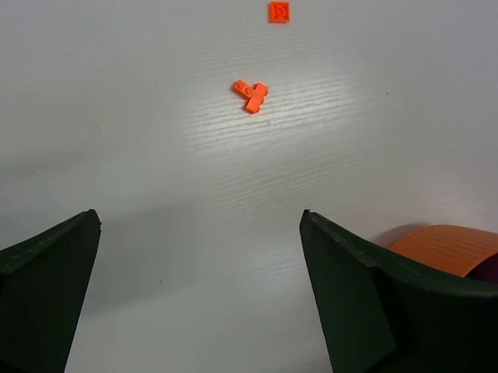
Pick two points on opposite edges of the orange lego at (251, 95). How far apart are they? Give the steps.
Physical span ~ 2.8 cm
Opposite edges: (233, 86), (263, 102)
Apparent span = sqrt((263 - 233)**2 + (102 - 86)**2) = 34 px
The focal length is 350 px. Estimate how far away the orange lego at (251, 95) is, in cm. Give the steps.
Distance from the camera = focal length * physical span / apparent span = 350 * 2.8 / 34 = 28.8 cm
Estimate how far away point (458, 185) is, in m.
0.339
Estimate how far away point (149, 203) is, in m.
0.286
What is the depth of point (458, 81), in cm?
33.1
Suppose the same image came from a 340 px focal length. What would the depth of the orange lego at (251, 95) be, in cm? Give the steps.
Distance from the camera = focal length * physical span / apparent span = 340 * 2.8 / 34 = 28.0 cm
